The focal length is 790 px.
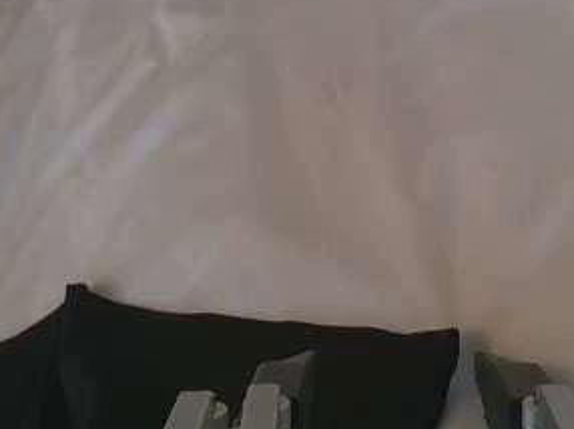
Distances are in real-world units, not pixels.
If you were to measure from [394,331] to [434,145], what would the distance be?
6.9 cm

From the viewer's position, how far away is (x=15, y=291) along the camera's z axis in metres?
0.432

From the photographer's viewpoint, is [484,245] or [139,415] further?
[139,415]

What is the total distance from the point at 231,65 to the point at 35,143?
247 millimetres

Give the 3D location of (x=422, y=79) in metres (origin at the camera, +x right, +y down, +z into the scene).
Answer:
(0.051, -0.051, 0.290)

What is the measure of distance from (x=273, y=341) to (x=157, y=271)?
0.299 ft

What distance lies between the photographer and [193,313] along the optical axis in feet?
0.985

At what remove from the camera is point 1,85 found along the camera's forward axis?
0.732 m

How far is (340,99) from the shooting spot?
0.315 m

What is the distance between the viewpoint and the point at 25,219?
20.16 inches

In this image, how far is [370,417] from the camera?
216mm

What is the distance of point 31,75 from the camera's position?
69.2 centimetres

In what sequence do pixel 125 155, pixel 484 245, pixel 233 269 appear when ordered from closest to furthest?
pixel 484 245 → pixel 233 269 → pixel 125 155

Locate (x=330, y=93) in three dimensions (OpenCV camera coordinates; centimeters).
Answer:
(1.8, -5.0, 32.2)

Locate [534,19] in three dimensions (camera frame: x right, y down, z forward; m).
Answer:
(0.088, -0.069, 0.271)

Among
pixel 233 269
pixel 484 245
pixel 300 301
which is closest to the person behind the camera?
pixel 484 245

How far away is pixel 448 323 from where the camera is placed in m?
0.217

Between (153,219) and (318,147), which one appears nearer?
(318,147)

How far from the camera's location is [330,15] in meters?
0.367

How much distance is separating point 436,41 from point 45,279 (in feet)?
0.778

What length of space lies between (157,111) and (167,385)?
17.1 centimetres

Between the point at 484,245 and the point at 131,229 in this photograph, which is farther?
the point at 131,229

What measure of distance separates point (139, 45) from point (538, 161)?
1.291 feet
